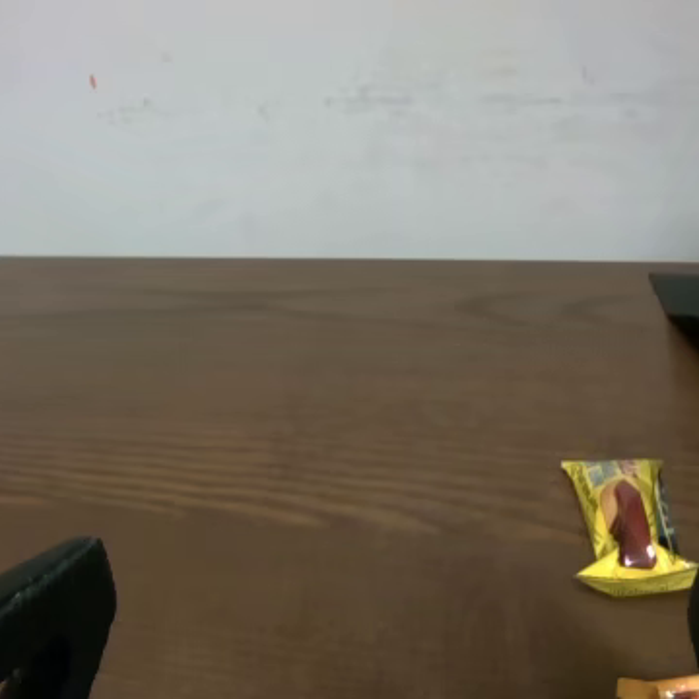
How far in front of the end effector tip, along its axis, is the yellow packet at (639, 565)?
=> roughly 0.131 m
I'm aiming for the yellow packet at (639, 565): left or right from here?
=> right
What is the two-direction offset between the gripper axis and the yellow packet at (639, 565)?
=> 0.104 m to the right, 0.130 m down
